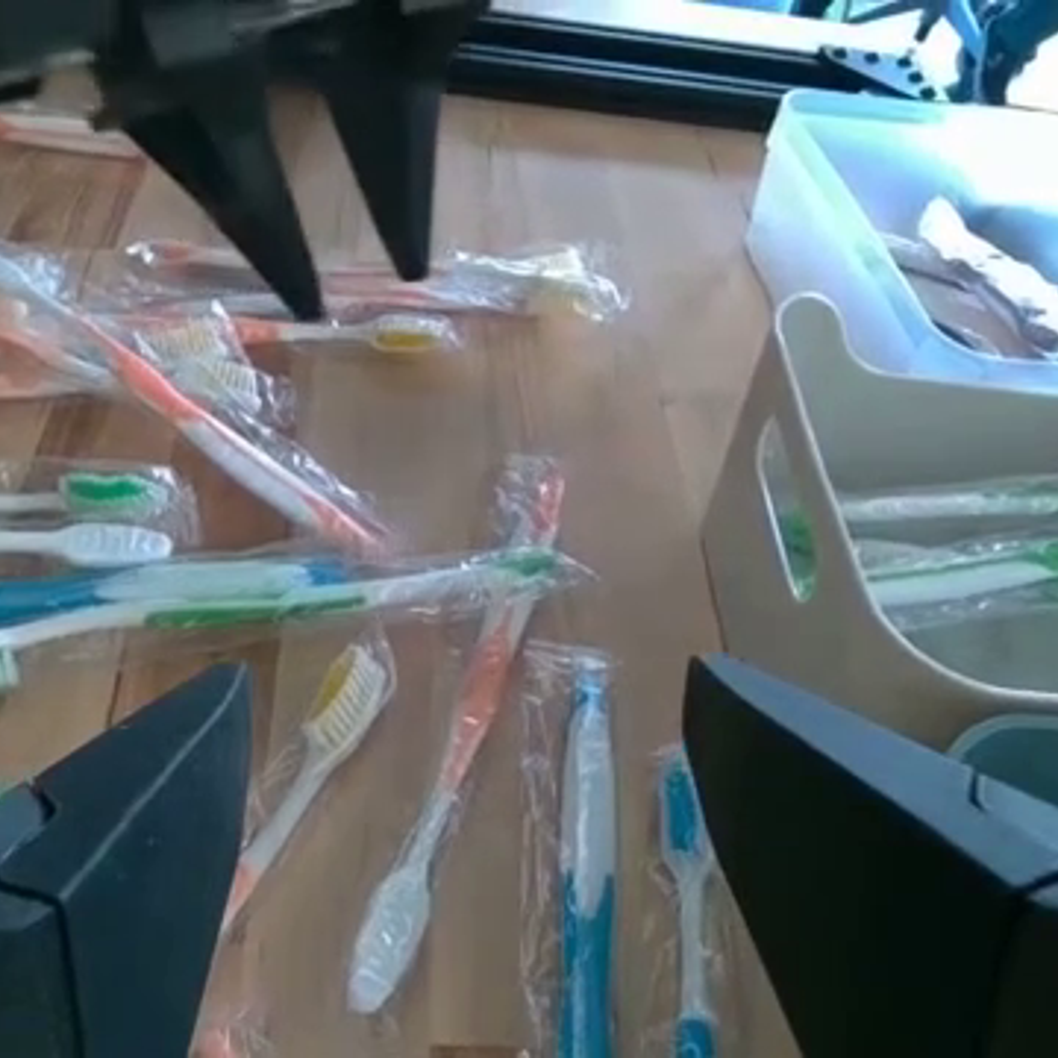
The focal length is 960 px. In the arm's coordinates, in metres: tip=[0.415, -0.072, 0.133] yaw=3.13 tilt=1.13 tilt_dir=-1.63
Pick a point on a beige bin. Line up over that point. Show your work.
Beige bin: pixel (883, 430)
Where the gripper would land: (380, 1054)
Gap right in the image ≈ 0.154 m
Gap up in the image ≈ 0.172 m
Image right, in the arm's axes = (cos(yaw), sin(yaw)) = (cos(3.13), sin(3.13)) = (-1.000, 0.012)
Image up, in the arm's axes = (-sin(yaw), cos(yaw)) = (-0.012, -1.000)
Move = gap right × image right + gap up × image up = 0.154 × (-1.000, 0.012) + 0.172 × (-0.012, -1.000) = (-0.156, -0.170) m
Goal = tip + move = (0.415, -0.072) + (-0.156, -0.170) = (0.259, -0.242) m
Length of the move = √((-0.156)² + (-0.170)²) = 0.231 m
Lined up already (within 0.02 m)? 0.231 ≥ 0.02, so no
